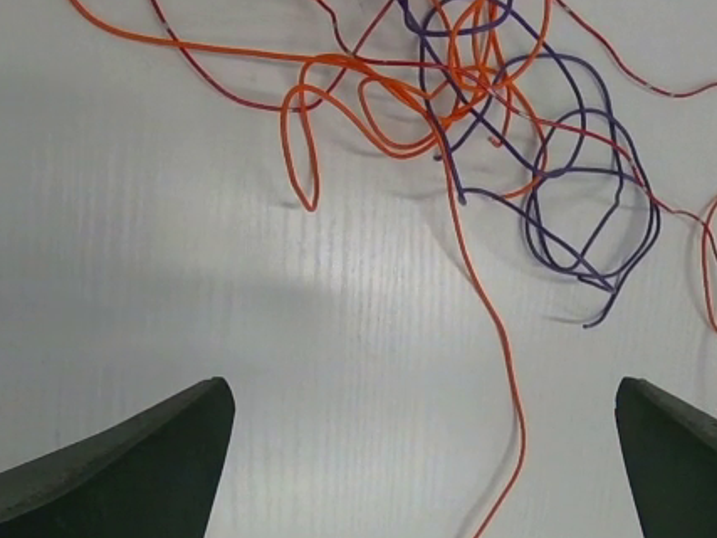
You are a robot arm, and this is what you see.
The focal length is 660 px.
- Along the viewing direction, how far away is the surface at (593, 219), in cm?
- 28.5 centimetres.
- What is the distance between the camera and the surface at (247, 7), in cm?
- 23.7 centimetres.
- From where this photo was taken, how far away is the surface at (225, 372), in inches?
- 9.6 inches.
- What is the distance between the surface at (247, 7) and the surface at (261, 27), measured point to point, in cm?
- 0.8 centimetres.
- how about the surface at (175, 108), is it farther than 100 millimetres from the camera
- Yes.
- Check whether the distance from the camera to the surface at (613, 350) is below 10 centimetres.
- No.
